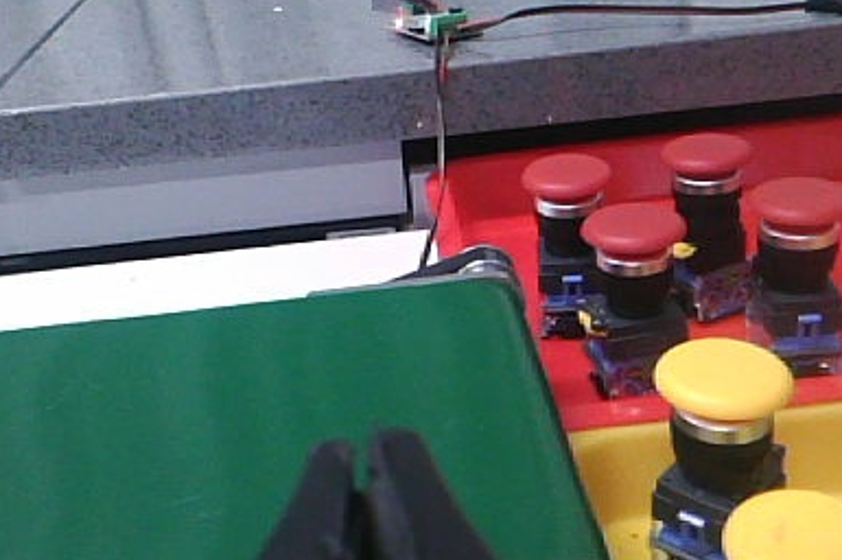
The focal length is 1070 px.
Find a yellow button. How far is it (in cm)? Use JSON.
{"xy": [810, 552], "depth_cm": 25.2}
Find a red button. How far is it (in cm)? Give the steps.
Location: (626, 230)
Edges: (580, 231), (685, 231)
Apparent size = 685 - 580 = 105 px
Physical size ≈ 3.8 cm
Distance from the camera = focal length × physical size / apparent size = 1070 × 3.8 / 105 = 38.7 cm
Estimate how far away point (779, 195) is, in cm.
41.3
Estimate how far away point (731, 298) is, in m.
0.475
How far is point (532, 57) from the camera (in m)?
0.551
